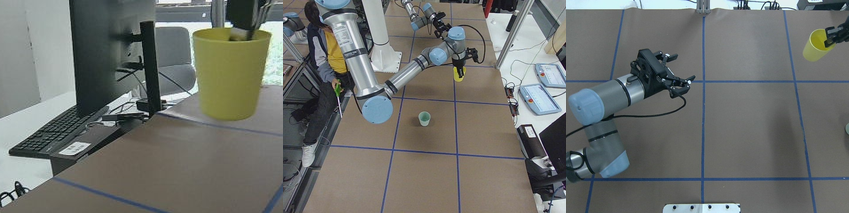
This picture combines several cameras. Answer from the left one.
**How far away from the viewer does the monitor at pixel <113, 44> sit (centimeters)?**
114.6 centimeters.

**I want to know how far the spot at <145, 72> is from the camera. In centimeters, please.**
122.7 centimeters.

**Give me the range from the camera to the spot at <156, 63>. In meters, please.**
1.220 meters.

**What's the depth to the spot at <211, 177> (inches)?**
30.2 inches.

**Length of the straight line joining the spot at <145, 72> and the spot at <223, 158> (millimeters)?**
463 millimeters.

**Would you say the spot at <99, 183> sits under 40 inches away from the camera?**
Yes.

